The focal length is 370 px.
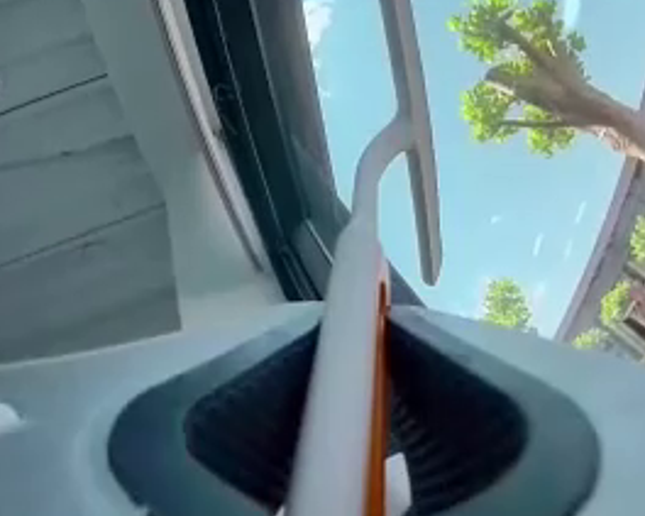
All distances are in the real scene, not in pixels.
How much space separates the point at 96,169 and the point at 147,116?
1.441 feet

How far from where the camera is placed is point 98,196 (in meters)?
1.601

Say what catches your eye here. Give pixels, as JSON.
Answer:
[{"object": "blade", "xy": [404, 94]}, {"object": "handle", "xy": [333, 475]}]

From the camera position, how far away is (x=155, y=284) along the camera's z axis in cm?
206.1

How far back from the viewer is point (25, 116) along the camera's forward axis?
124.4 centimetres

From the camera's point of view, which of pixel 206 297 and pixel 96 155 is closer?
pixel 206 297

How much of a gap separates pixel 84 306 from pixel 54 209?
0.641 m

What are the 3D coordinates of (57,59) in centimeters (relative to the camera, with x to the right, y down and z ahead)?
(-105.5, -66.9, 114.9)

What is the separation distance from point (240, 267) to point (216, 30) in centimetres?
52.6

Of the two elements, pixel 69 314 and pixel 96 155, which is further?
pixel 69 314

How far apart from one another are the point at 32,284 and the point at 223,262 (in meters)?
1.556

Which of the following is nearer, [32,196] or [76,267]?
[32,196]

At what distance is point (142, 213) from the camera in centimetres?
174.7

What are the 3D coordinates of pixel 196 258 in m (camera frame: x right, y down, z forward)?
(-0.302, 0.009, 0.911)

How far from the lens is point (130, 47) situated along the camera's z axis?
42.37 inches

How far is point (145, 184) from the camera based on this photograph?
5.409 ft

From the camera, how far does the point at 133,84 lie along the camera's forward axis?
1189 millimetres

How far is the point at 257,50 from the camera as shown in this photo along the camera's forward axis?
0.519 meters
